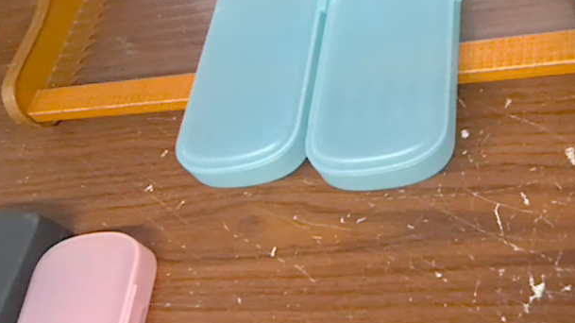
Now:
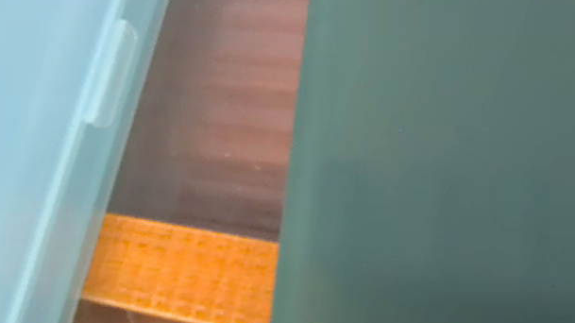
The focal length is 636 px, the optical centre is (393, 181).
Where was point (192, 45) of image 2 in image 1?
out of view
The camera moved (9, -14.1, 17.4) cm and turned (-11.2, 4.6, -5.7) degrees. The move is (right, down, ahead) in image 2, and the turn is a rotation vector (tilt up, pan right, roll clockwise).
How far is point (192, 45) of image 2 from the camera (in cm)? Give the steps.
In image 1: out of view, so can't triangulate
Depth ≈ 18.4 cm
